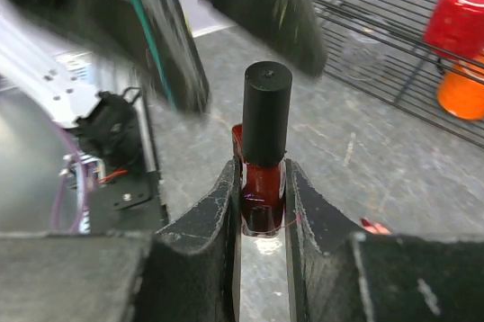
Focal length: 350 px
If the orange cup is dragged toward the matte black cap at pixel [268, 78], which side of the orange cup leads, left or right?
left
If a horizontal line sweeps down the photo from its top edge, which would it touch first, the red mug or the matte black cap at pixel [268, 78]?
the red mug
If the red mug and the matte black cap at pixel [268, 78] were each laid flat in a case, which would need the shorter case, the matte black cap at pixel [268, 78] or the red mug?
the matte black cap
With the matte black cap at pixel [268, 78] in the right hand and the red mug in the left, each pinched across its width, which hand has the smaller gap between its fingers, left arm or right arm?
right arm
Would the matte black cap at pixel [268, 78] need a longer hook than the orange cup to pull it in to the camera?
no
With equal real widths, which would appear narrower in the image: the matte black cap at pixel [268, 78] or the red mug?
the red mug
